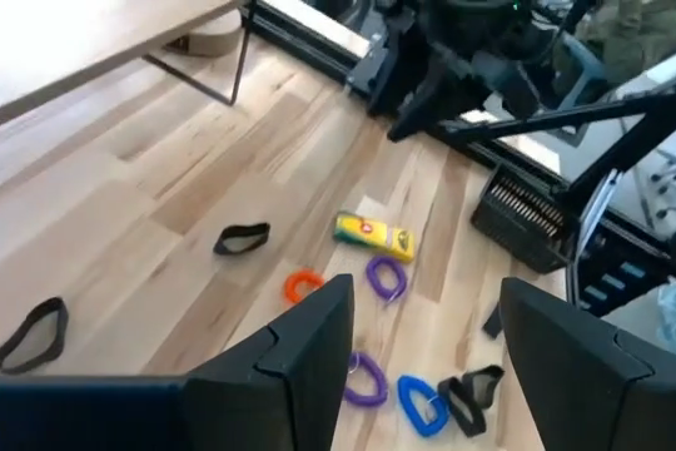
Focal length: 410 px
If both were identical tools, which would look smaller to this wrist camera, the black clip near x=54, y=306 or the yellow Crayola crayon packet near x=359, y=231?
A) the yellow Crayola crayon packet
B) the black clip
A)
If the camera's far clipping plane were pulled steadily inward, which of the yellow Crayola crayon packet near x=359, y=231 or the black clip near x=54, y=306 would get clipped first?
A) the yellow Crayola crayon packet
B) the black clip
A)
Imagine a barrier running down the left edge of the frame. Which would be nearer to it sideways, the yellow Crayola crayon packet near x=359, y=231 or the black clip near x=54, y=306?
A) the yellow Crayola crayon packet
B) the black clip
B)
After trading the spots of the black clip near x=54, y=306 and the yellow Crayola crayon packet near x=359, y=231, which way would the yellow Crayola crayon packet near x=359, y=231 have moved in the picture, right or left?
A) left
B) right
A)
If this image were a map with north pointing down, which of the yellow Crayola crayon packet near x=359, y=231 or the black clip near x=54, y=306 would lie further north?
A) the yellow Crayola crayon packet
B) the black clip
B)
